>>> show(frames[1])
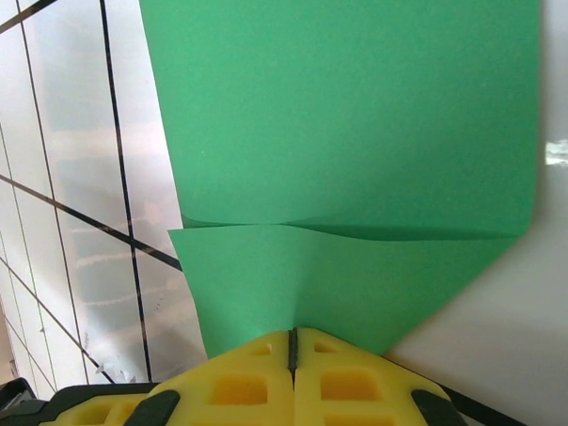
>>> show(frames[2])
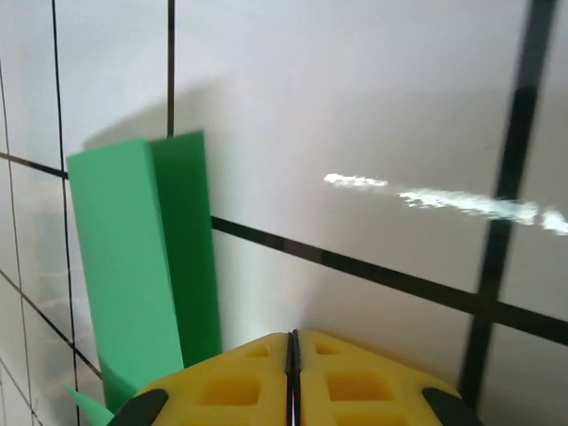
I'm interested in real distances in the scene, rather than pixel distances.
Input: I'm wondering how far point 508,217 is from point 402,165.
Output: 0.021 metres or so.
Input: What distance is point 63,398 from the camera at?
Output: Somewhere near 0.237 metres.
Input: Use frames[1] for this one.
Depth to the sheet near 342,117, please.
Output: Somewhere near 0.073 metres.
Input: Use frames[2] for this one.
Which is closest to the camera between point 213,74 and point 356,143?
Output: Point 356,143 is closer to the camera.
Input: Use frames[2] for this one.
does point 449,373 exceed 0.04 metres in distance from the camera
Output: Yep
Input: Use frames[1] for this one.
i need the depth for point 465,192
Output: That's 0.060 metres.
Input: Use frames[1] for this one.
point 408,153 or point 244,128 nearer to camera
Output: The closer one is point 408,153.
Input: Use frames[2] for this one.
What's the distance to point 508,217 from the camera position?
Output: Around 0.061 metres.
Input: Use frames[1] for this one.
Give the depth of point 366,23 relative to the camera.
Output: I'd estimate 0.066 metres.
